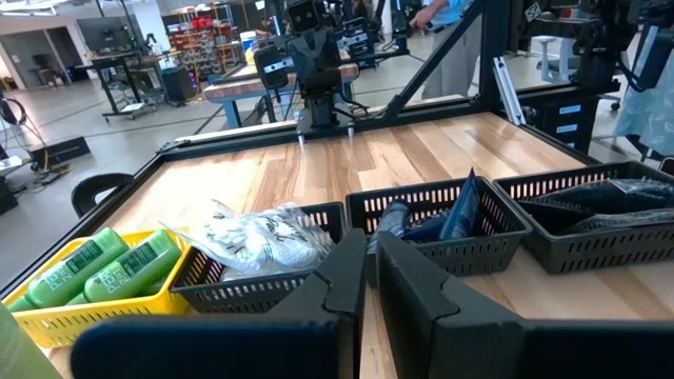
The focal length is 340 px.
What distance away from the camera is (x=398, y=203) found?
0.353 metres

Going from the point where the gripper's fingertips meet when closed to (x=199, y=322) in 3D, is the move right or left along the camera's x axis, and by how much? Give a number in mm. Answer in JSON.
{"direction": "left", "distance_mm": 25}

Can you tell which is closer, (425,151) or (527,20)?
(425,151)

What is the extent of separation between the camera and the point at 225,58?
3.972 m

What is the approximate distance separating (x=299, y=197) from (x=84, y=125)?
4.531m

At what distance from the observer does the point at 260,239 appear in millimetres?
299

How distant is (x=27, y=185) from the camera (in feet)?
10.770

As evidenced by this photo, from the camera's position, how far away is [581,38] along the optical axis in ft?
2.153

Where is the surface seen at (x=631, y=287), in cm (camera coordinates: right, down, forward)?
(24.0, 7.8, 27.8)

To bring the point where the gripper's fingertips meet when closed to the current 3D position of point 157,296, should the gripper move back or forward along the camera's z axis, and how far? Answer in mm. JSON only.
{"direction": "forward", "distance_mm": 168}

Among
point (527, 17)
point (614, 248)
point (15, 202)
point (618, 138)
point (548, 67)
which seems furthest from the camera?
point (15, 202)

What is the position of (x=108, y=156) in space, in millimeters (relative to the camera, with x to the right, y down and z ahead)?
(-2248, -363, 3296)

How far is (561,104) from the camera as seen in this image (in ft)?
2.374

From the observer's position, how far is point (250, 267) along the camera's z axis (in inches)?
11.49

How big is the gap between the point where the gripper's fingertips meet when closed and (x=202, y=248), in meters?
0.231

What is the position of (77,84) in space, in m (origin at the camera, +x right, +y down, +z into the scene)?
(-3.742, -1.554, 4.814)

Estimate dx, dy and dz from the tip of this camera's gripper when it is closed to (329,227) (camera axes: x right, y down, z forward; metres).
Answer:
(-0.022, 0.019, 0.267)

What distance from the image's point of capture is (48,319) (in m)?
0.288

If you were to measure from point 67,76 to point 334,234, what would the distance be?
542.5 cm

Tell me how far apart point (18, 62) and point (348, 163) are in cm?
531.2

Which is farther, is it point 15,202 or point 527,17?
point 15,202

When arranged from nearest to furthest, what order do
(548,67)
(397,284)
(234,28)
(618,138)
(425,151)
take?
(397,284) < (425,151) < (618,138) < (548,67) < (234,28)

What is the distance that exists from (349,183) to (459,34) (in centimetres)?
39.3

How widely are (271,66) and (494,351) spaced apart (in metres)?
0.565

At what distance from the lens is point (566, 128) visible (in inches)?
29.61

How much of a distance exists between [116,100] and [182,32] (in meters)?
1.368

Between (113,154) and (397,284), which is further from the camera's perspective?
(113,154)
